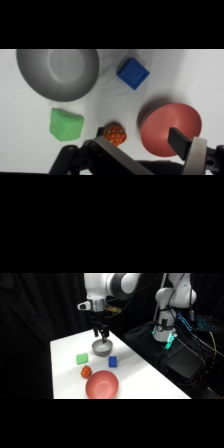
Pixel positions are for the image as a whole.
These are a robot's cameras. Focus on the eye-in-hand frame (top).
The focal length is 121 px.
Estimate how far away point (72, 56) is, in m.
0.316
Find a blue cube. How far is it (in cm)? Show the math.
Position in the image: (133, 73)
Opposite edges: (125, 81), (139, 64)
Size in pixels = √((139 − 125)² + (81 − 64)²) = 22 px
Physical size ≈ 5.1 cm
Distance from the camera = focal length × physical size / size in pixels = 121 × 5.1 / 22 = 28.0 cm
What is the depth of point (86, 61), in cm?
32.2
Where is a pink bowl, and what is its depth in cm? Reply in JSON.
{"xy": [157, 127], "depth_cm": 40.4}
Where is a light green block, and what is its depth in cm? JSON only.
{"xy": [66, 124], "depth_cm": 33.6}
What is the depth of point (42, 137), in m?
0.397
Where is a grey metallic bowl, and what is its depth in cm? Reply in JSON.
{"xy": [57, 72], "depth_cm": 32.7}
